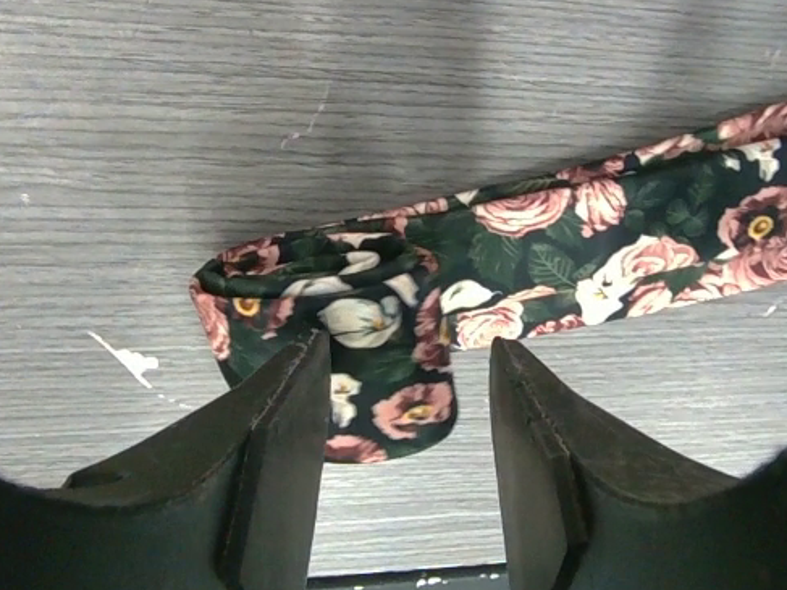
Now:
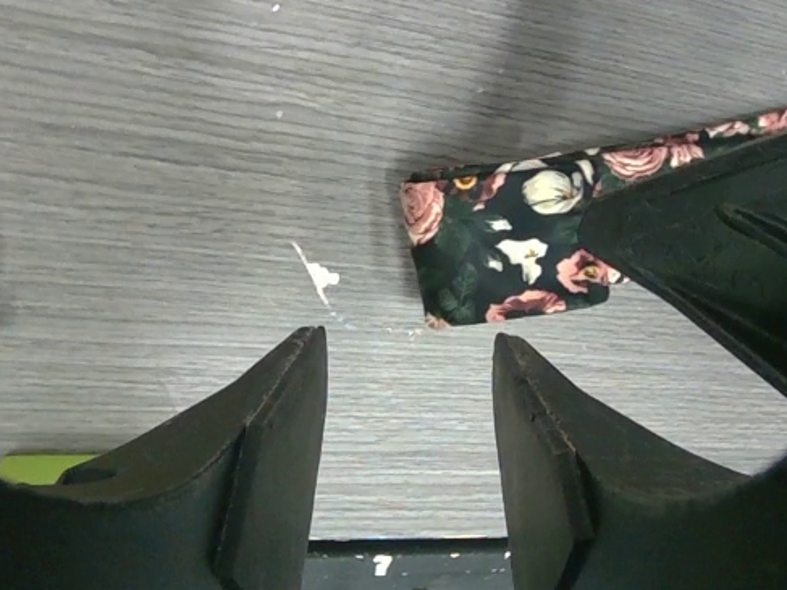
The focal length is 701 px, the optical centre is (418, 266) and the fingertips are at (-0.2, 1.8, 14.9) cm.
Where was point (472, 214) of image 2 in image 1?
[262, 342]
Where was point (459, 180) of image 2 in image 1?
[240, 302]
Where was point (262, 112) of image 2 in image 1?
[2, 198]
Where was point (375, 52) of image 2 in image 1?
[133, 106]
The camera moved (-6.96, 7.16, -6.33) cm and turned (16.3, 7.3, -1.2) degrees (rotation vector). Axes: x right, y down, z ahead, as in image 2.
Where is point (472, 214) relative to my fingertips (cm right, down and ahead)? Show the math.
Match in image 1: (262, 342)
Lens distortion: small
Without the rotation = (262, 342) rotated by (-16.3, -7.3, 1.2) degrees = (144, 559)
Disparity in y = 559 - 214 = 345 px
Pixels from centre = 559 - 266 = 293 px
Depth = (focal length × move down - pixels from centre × move ahead) / disparity = (701 × 7.16 - 293 × (-6.33)) / 345 = (5019.16 - (-1854.69)) / 345 = 6873.85 / 345 = 19.9 cm
Right of the camera = (x - centre x) × depth / focal length = (472 - 418) × 19.9 / 701 = 1.5 cm
Down from the camera = (y - centre y) × depth / focal length = (214 - 266) × 19.9 / 701 = -1.5 cm
From the fingertips = (right, down, depth) - fingertips = (1.5, -1.5, 19.9) - (-0.2, 1.8, 14.9) = (1.7, -3.3, 5.0) cm
Would closing now pinch that exact spot? no
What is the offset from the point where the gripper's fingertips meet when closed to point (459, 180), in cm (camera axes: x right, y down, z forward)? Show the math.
Match in image 1: (240, 302)
Lens distortion: small
Without the rotation = (240, 302) rotated by (-16.3, -7.3, 1.2) degrees = (124, 512)
Disparity in x = 124 - 459 = -335 px
Pixels from centre = 124 - 418 = -294 px
Depth = (focal length × move right - pixels from centre × move ahead) / disparity = (701 × (-6.96) - (-294) × (-6.33)) / (-335) = (-4878.96 - 1861.02) / (-335) = -6739.98 / (-335) = 20.1 cm
Right of the camera = (x - centre x) × depth / focal length = (459 - 418) × 20.1 / 701 = 1.2 cm
Down from the camera = (y - centre y) × depth / focal length = (180 - 266) × 20.1 / 701 = -2.5 cm
From the fingertips = (right, down, depth) - fingertips = (1.2, -2.5, 20.1) - (-0.2, 1.8, 14.9) = (1.4, -4.3, 5.2) cm
Would closing now pinch that exact spot? no
